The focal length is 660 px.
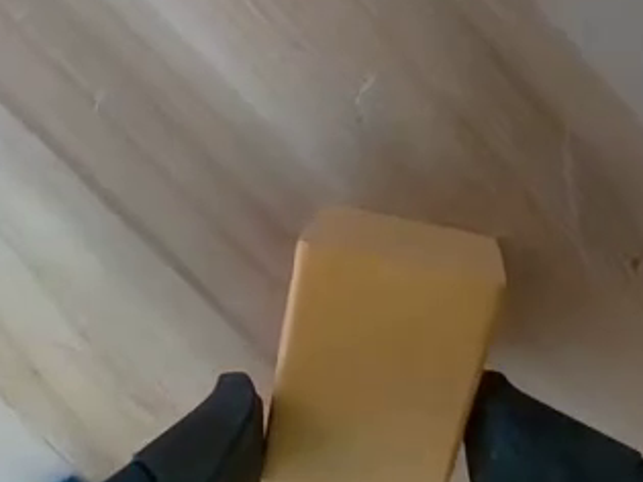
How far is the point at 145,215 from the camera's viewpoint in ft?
0.412

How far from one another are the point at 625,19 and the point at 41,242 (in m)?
0.111

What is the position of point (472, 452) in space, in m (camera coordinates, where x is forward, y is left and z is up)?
(0.099, -0.023, -0.032)

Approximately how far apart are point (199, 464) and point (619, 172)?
0.080m

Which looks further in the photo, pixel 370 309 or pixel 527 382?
pixel 527 382

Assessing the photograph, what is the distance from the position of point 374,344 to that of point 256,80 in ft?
0.171

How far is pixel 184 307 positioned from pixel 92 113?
0.040 m

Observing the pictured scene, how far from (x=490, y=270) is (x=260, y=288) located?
49 mm

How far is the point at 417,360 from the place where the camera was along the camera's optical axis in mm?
91

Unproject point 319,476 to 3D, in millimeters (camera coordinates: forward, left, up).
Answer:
(97, 0, -36)

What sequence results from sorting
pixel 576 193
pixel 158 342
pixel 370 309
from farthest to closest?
pixel 158 342 > pixel 576 193 > pixel 370 309

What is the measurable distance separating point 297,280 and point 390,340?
0.60 inches

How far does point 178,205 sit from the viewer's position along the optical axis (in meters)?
0.124

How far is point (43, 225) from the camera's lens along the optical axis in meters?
0.130

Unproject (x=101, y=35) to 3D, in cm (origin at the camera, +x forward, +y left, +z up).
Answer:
(11.9, 3.9, 3.6)

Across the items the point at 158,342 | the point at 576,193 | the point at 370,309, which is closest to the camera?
the point at 370,309

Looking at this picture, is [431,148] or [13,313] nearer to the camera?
[431,148]

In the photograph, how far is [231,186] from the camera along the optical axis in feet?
0.398

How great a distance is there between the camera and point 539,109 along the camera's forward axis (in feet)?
0.356

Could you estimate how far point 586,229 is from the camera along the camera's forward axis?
111 mm

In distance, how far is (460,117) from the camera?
4.38 inches

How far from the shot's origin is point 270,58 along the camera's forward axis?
0.115 metres
